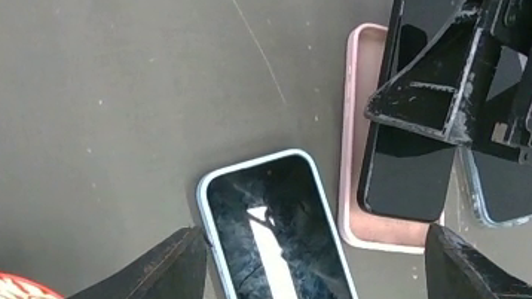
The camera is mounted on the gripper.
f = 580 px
Query: Depth to the pink phone case at <363, 229>, please.
(A) 63 centimetres
(B) 37 centimetres
Result: (B)
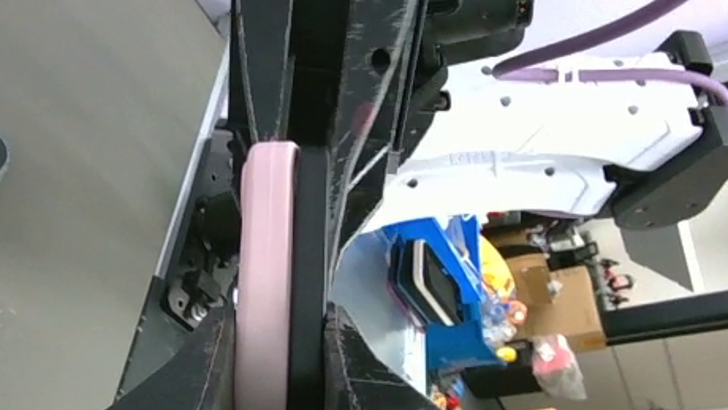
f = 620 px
Query: Depth to the pink phone case at <269, 170>, please.
(A) 3 centimetres
(B) 7 centimetres
(C) 15 centimetres
(D) 2 centimetres
Result: (C)
